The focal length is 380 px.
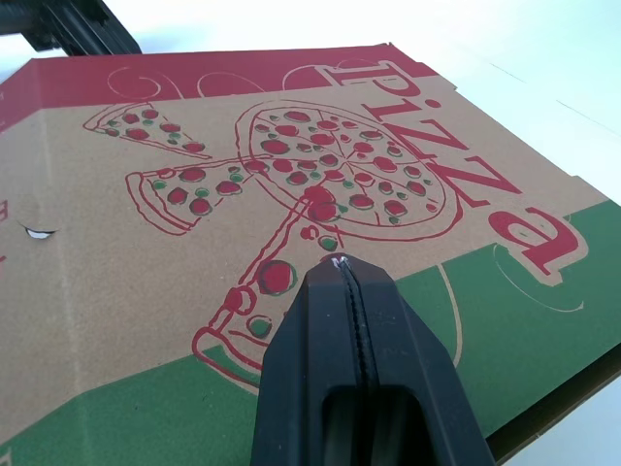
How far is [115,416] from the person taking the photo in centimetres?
8.0

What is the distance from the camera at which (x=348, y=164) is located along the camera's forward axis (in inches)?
6.41

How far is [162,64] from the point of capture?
195 millimetres

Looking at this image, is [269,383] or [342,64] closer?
[269,383]

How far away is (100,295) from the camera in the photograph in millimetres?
98

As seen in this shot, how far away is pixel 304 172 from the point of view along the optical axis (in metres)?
0.15

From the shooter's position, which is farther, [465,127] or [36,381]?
[465,127]

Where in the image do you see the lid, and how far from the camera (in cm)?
(290,195), 14.3 cm

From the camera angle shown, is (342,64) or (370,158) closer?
(370,158)

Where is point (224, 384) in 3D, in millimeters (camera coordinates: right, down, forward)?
(-20, 35, 89)

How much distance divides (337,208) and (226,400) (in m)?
0.08

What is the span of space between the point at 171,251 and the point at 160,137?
0.205 feet

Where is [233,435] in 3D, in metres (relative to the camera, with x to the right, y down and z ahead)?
(-0.017, 0.043, 0.081)

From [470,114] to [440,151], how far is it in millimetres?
54

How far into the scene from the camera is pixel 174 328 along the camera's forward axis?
0.10 m

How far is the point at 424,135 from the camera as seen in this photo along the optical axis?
191mm

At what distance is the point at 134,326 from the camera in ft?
0.31

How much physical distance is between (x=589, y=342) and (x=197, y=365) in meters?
0.12
